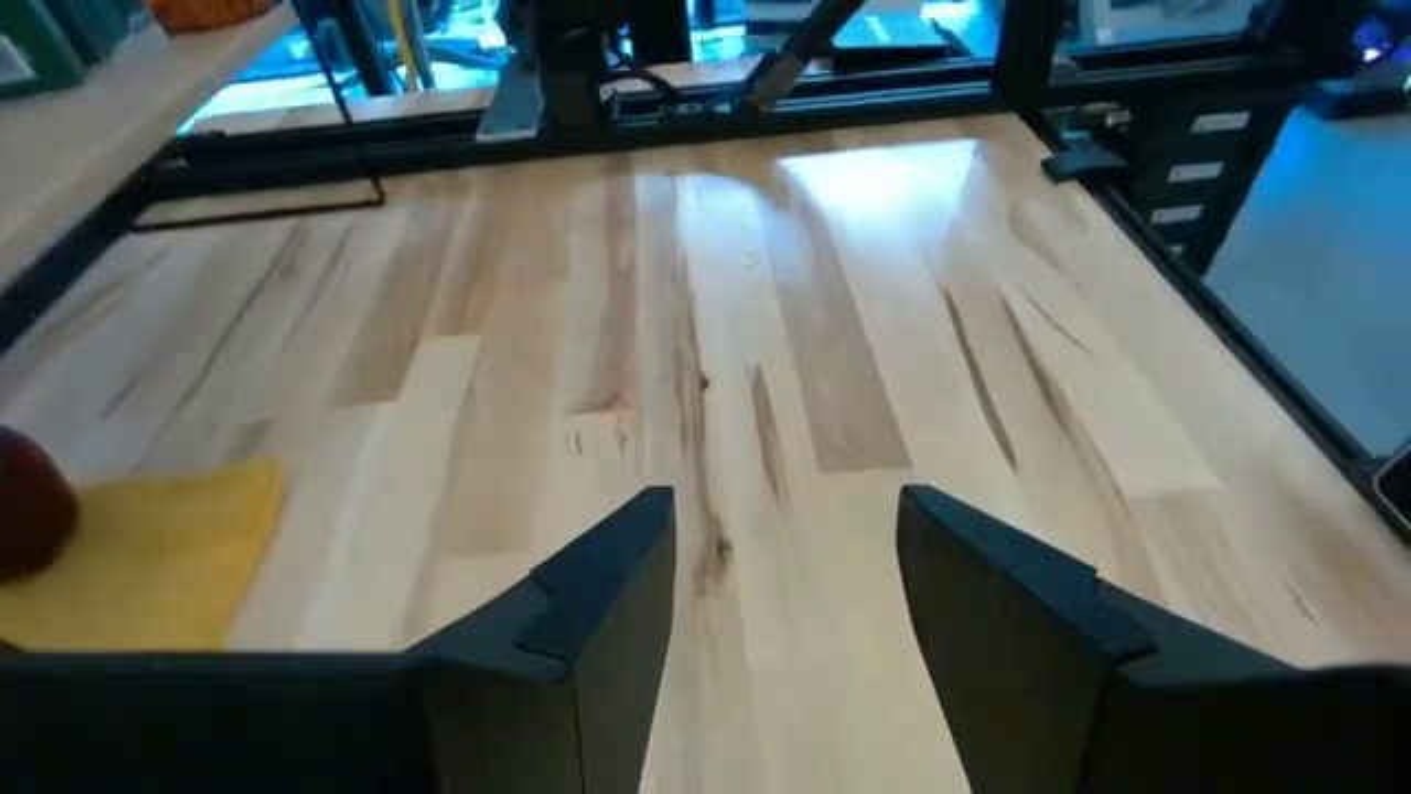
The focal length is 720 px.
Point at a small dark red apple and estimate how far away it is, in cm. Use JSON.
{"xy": [36, 495], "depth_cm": 30.7}
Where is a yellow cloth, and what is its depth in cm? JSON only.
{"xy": [139, 592], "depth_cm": 30.9}
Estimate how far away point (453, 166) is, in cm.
59.5
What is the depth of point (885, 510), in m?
0.320
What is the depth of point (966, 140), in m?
0.566
